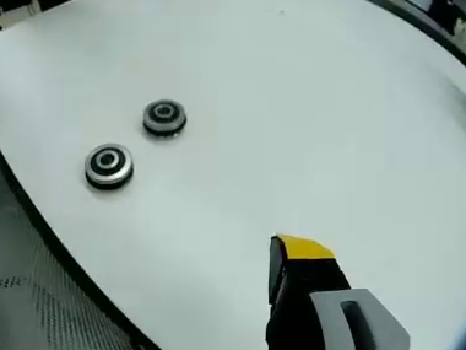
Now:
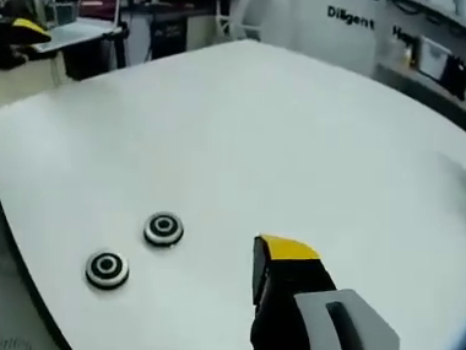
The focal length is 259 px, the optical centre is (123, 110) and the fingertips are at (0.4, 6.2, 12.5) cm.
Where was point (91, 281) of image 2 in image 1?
[91, 182]
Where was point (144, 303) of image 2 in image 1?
[151, 206]
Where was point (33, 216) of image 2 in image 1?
[23, 131]
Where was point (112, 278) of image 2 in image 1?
[114, 173]
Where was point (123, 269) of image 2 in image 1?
[126, 163]
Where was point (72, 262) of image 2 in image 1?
[69, 166]
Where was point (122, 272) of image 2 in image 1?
[125, 167]
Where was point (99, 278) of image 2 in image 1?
[101, 175]
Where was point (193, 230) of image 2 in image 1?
[195, 118]
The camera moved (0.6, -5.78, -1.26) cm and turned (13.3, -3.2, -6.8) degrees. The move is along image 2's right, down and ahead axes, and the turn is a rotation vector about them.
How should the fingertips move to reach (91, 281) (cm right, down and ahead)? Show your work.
In image 1: (91, 182)
Lens distortion: too large to triangulate
Estimated depth ≈ 21.2 cm
Right of the camera ≈ -3.1 cm
Down from the camera ≈ 16.7 cm
Offset = (right, down, depth) - fingertips = (-3.1, 16.7, 21.2) - (0.4, 6.2, 12.5) = (-3.5, 10.5, 8.7) cm
Would the fingertips close on that exact spot? no
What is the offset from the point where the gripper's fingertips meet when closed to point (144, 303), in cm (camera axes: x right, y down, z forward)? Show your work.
In image 1: (151, 206)
Lens distortion: too large to triangulate
Estimated depth ≈ 19.5 cm
Right of the camera ≈ 1.9 cm
Down from the camera ≈ 18.3 cm
Offset = (right, down, depth) - fingertips = (1.9, 18.3, 19.5) - (0.4, 6.2, 12.5) = (1.5, 12.1, 7.0) cm
Would the fingertips close on that exact spot? no
